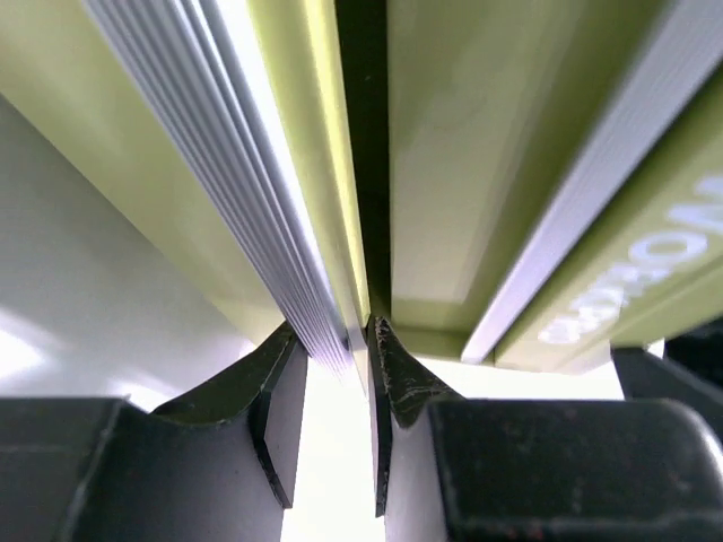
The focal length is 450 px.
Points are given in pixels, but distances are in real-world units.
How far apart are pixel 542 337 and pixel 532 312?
0.024m

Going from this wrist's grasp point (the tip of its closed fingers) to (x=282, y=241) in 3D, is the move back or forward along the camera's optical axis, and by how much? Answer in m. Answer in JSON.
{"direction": "back", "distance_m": 0.061}

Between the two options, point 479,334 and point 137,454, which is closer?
point 137,454

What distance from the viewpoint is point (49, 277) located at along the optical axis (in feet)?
0.431

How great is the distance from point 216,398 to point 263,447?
1.2 centimetres

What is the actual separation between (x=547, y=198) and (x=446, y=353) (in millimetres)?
153

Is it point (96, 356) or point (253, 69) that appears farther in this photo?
point (96, 356)

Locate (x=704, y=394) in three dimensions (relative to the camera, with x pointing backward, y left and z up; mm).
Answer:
(-179, -144, -49)

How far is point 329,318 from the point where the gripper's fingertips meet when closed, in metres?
0.032

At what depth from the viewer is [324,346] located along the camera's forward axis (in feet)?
0.437

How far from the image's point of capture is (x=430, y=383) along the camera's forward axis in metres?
0.088

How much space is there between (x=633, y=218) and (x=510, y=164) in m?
0.035

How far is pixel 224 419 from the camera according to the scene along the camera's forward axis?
63 mm

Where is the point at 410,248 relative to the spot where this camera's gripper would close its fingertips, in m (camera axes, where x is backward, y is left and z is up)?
(-0.005, -0.025, 0.026)

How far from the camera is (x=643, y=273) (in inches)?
5.36

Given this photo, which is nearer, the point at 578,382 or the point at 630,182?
the point at 630,182

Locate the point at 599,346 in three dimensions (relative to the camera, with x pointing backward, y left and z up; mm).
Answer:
(-204, -114, -33)

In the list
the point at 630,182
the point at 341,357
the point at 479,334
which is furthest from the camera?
the point at 479,334

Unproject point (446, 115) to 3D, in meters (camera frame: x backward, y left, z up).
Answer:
(-0.096, -0.020, 0.035)

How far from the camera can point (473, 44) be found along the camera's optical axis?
3.13 inches

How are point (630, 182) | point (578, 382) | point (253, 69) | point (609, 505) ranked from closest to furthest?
1. point (609, 505)
2. point (253, 69)
3. point (630, 182)
4. point (578, 382)

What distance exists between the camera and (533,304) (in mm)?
183

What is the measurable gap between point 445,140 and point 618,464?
8.4 cm

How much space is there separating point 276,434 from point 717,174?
10.5cm

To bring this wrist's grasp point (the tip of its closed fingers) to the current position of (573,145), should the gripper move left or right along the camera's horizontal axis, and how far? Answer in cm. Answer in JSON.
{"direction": "right", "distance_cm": 5.4}

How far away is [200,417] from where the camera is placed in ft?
0.221

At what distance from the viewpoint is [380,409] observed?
72mm
